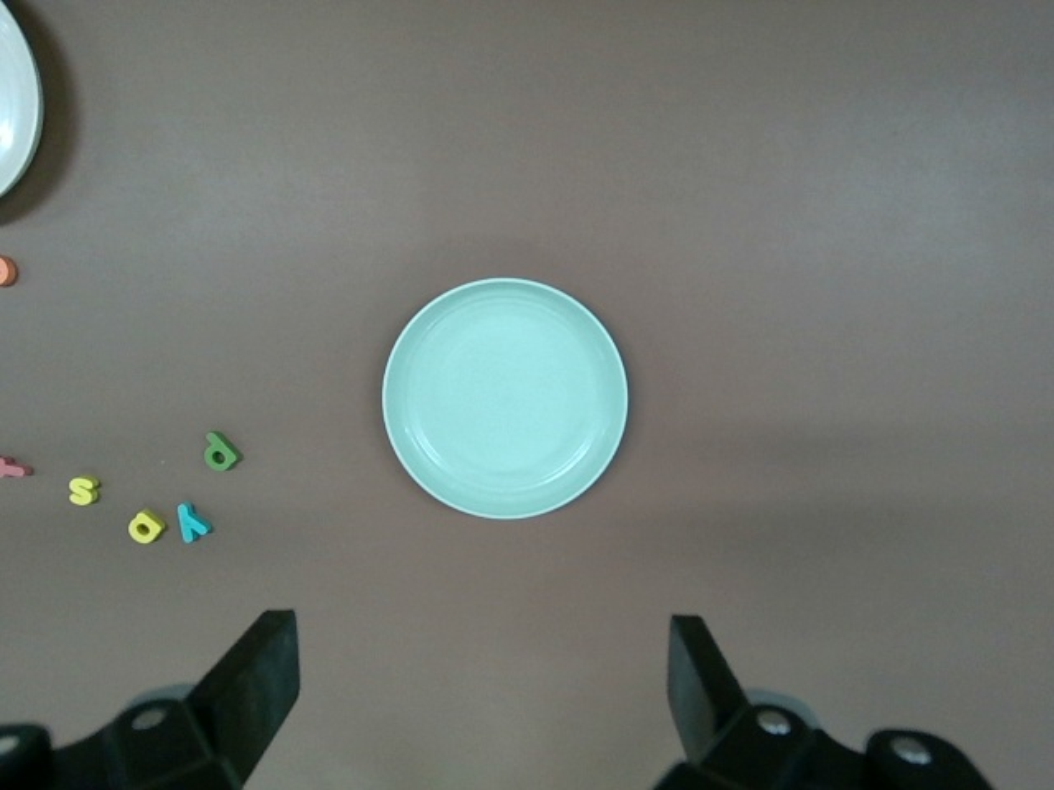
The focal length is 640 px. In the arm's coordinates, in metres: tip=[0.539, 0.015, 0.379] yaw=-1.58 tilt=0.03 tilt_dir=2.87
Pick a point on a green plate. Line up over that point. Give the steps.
Green plate: at (506, 394)
Spot straight below the gripper: (516, 406)
Error right in the picture: about -0.008 m
Error up in the picture: about 0.011 m
Picture right, in the arm's axes = (cos(yaw), sin(yaw)) = (cos(-1.58), sin(-1.58)) = (-0.009, -1.000)
Picture up, in the arm's axes = (-sin(yaw), cos(yaw)) = (1.000, -0.009)
Move = error right * picture right + error up * picture up = -0.008 * (-0.009, -1.000) + 0.011 * (1.000, -0.009) = (0.011, 0.008) m
Goal = tip + move = (0.539, 0.015) + (0.011, 0.008) = (0.550, 0.023) m
Distance to move = sqrt(0.011^2 + 0.008^2) = 0.014 m
Lined up already (within 0.02 m)? 0.014 < 0.02, so yes
